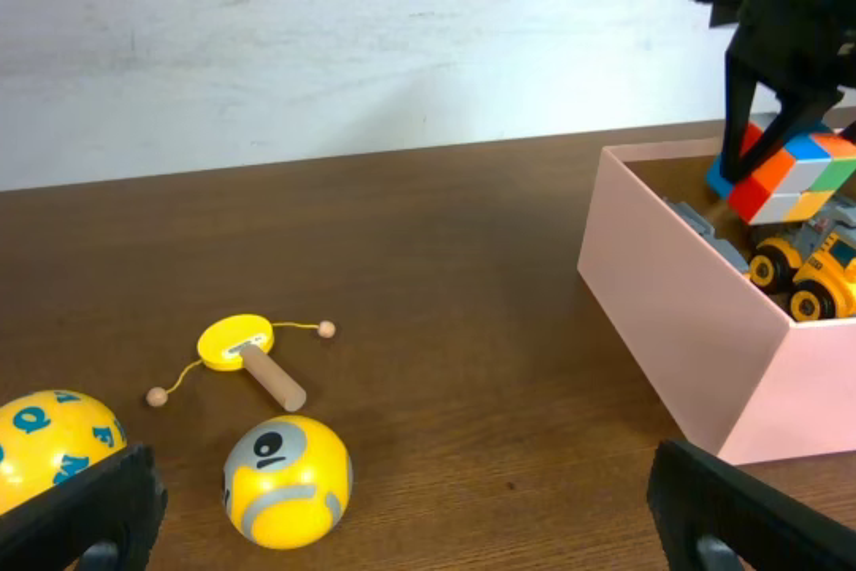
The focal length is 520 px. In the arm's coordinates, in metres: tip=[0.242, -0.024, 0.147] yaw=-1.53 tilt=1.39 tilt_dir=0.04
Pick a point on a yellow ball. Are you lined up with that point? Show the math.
Yellow ball: pixel (51, 433)
Where the gripper would land, going straight down: below the image
Error right in the image ≈ -0.160 m
Error up in the image ≈ 0.085 m
Image right, in the arm's axes = (cos(yaw), sin(yaw)) = (cos(-1.53), sin(-1.53)) = (0.041, -0.999)
Image up, in the arm's axes = (-sin(yaw), cos(yaw)) = (0.999, 0.041)
Move = error right · image right + error up · image up = -0.160 · (0.041, -0.999) + 0.085 · (0.999, 0.041) = (0.078, 0.163) m
Goal = tip + move = (0.242, -0.024) + (0.078, 0.163) = (0.320, 0.139) m
Distance to move = √(0.078² + 0.163²) = 0.181 m
Lined up (within 0.02 m)? 0.181 ≥ 0.02, so no
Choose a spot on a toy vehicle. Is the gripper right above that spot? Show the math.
Toy vehicle: pixel (837, 260)
Where the gripper would land, going straight down: below the image
Error right in the image ≈ 0.269 m
Error up in the image ≈ 0.213 m
Image right, in the arm's axes = (cos(yaw), sin(yaw)) = (cos(-1.53), sin(-1.53)) = (0.041, -0.999)
Image up, in the arm's axes = (-sin(yaw), cos(yaw)) = (0.999, 0.041)
Move = error right · image right + error up · image up = 0.269 · (0.041, -0.999) + 0.213 · (0.999, 0.041) = (0.224, -0.260) m
Goal = tip + move = (0.242, -0.024) + (0.224, -0.260) = (0.466, -0.284) m
Distance to move = √(0.224² + (-0.260)²) = 0.343 m
Lined up (within 0.02 m)? 0.343 ≥ 0.02, so no
